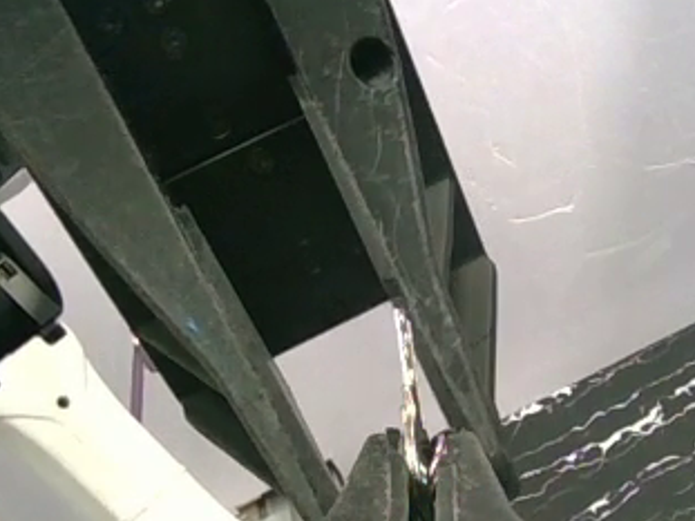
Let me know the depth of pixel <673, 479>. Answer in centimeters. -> Somewhere near 69.1 centimeters.
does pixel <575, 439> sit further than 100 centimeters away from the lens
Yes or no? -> No.
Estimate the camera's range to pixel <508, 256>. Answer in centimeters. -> 84.9 centimeters, roughly.
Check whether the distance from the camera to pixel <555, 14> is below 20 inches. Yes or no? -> No.
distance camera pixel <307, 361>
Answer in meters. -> Maybe 0.857 meters.
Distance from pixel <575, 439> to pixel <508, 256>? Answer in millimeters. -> That's roughly 172 millimeters.
